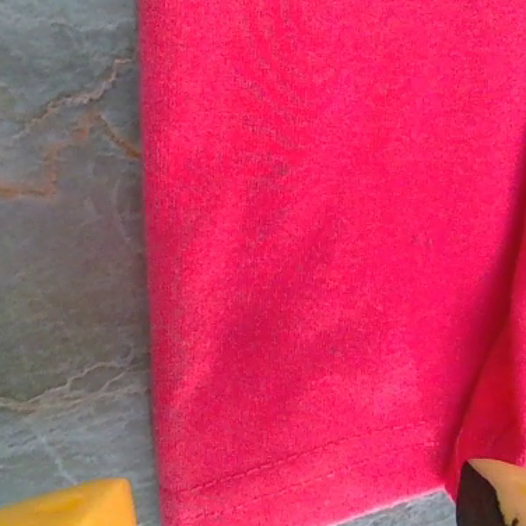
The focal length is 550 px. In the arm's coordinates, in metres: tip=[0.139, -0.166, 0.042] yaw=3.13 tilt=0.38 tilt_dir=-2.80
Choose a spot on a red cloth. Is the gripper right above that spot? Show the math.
Red cloth: at (444, 175)
Going straight down, the gripper lands at: (246, 406)
Error right in the picture ≈ 0.046 m
Error up in the picture ≈ 0.048 m
Picture right, in the arm's axes = (cos(yaw), sin(yaw)) = (cos(3.13), sin(3.13)) = (-1.000, 0.012)
Picture up, in the arm's axes = (-sin(yaw), cos(yaw)) = (-0.012, -1.000)
Move = error right * picture right + error up * picture up = 0.046 * (-1.000, 0.012) + 0.048 * (-0.012, -1.000) = (-0.047, -0.047) m
Goal = tip + move = (0.139, -0.166) + (-0.047, -0.047) = (0.092, -0.213) m
Distance to move = sqrt((-0.047)^2 + (-0.047)^2) = 0.066 m
Lined up (within 0.02 m)? 0.066 >= 0.02, so no
